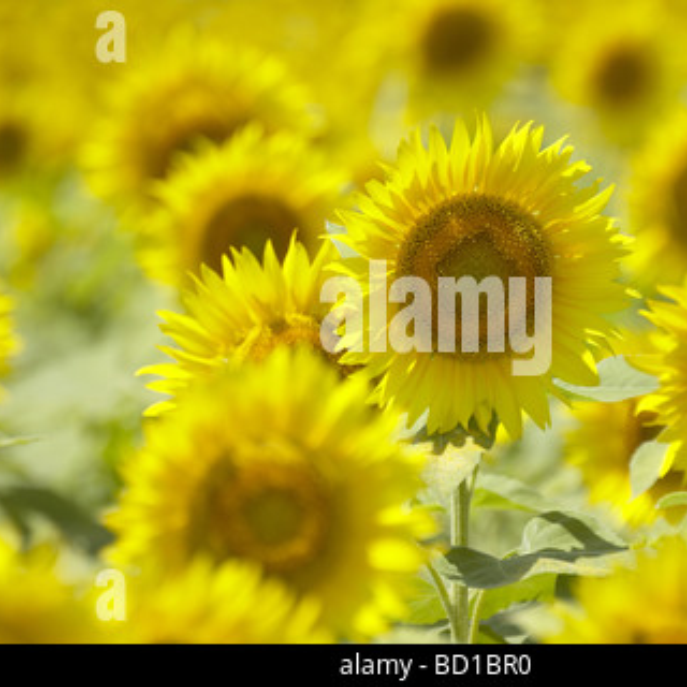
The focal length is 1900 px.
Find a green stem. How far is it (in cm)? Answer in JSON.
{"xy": [460, 539], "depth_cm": 138.6}
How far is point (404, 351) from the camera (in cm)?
134.0
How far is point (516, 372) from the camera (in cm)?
135.2
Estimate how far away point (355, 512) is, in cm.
111.3
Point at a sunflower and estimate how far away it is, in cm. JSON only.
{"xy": [280, 490], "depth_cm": 110.8}
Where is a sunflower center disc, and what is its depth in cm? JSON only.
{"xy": [477, 256], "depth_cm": 134.9}
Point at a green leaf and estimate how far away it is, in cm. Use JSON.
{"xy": [539, 552], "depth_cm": 132.5}
